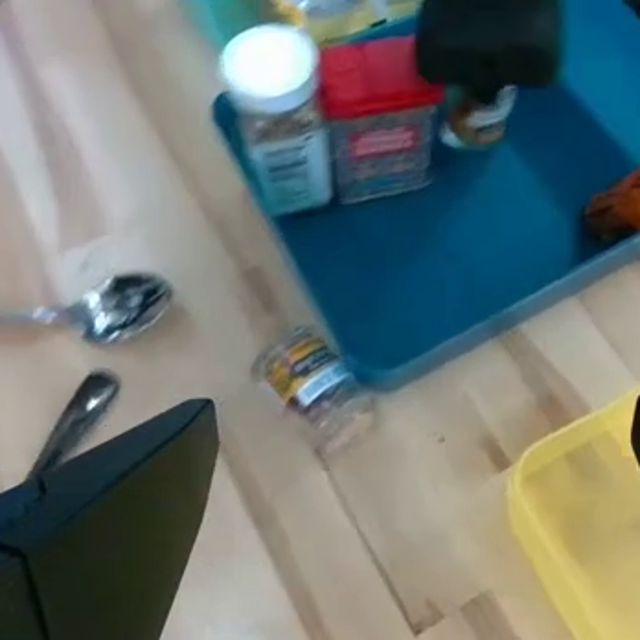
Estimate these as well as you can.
Prompt: How much does the red-lidded container located at column 379, row 102 measure along its longest side in m?
Response: The real-world length of the red-lidded container located at column 379, row 102 comes to approximately 0.087 m.

Prompt: Ignore everything else; how wide is the red-lidded container located at column 379, row 102 in m?
Response: The breadth of the red-lidded container located at column 379, row 102 is about 0.056 m.

Prompt: Find the distance between the red-lidded container located at column 379, row 102 and the camera. Give it in m.
Response: Seen from the camera, the red-lidded container located at column 379, row 102 lies at a depth of 0.308 m.

